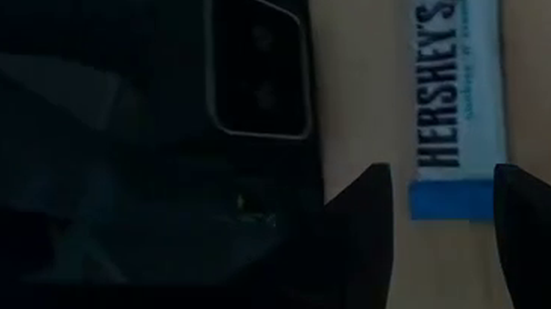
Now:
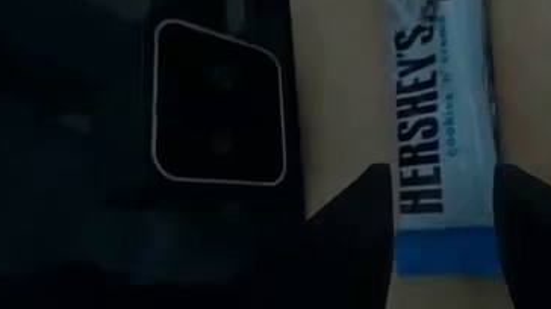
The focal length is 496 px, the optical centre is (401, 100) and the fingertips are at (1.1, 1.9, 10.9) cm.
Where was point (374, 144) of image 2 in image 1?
[391, 111]
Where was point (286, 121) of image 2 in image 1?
[309, 84]
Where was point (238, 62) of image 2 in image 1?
[272, 25]
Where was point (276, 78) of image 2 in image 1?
[300, 43]
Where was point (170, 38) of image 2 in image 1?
[218, 4]
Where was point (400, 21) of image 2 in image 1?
out of view
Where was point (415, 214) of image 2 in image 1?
[433, 167]
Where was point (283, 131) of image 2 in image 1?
[307, 93]
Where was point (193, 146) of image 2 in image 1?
[240, 105]
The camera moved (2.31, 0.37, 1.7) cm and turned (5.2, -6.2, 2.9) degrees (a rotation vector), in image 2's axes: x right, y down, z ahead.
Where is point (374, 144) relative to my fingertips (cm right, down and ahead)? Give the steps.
In image 1: (391, 111)
Lens distortion: small
Without the rotation = (391, 111) rotated by (-5.2, 6.2, -2.9) degrees = (447, 156)
Shift in x = 447 − 374 = 73 px
Pixels from centre = 447 − 401 = 46 px
Depth = (focal length × move right − pixels from centre × move ahead) ÷ shift = (496 × 2.31 − 46 × 1.7) ÷ 73 = (1145.76 − 78.2) ÷ 73 = 1067.56 ÷ 73 = 14.6 cm
Right of the camera = (x − centre x) × depth ÷ focal length = (374 − 401) × 14.6 ÷ 496 = -0.8 cm
Down from the camera = (y − centre y) × depth ÷ focal length = (144 − 100) × 14.6 ÷ 496 = 1.3 cm
From the fingertips = (right, down, depth) − fingertips = (-0.8, 1.3, 14.6) − (1.1, 1.9, 10.9) = (-1.9, -0.6, 3.7) cm
If I closed now, would that point be between the fingertips? no
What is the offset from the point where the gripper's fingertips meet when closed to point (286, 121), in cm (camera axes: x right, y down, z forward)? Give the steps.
In image 1: (309, 84)
Lens distortion: small
Without the rotation = (309, 84) rotated by (-5.2, 6.2, -2.9) degrees = (364, 132)
Shift in x = 364 − 286 = 78 px
Pixels from centre = 364 − 401 = -37 px
Depth = (focal length × move right − pixels from centre × move ahead) ÷ shift = (496 × 2.31 − (-37) × 1.7) ÷ 78 = (1145.76 − (-62.9)) ÷ 78 = 1208.66 ÷ 78 = 15.5 cm
Right of the camera = (x − centre x) × depth ÷ focal length = (286 − 401) × 15.5 ÷ 496 = -3.6 cm
Down from the camera = (y − centre y) × depth ÷ focal length = (121 − 100) × 15.5 ÷ 496 = 0.7 cm
From the fingertips = (right, down, depth) − fingertips = (-3.6, 0.7, 15.5) − (1.1, 1.9, 10.9) = (-4.7, -1.2, 4.6) cm
If I closed now, would that point be between the fingertips? no
